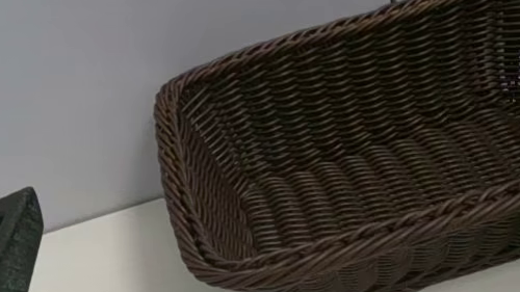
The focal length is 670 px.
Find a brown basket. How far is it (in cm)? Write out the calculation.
Position in the image: (430, 137)
Opposite edges: (396, 0), (481, 269)
Span in pixels = sqrt((481 - 396)^2 + (269 - 0)^2) = 282 px
Physical span: about 19.5 cm
Depth = focal length * physical span / span in pixels = 670 * 19.5 / 282 = 46.3 cm
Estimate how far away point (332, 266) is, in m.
0.347
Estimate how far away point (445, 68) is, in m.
0.489
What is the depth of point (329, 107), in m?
0.493
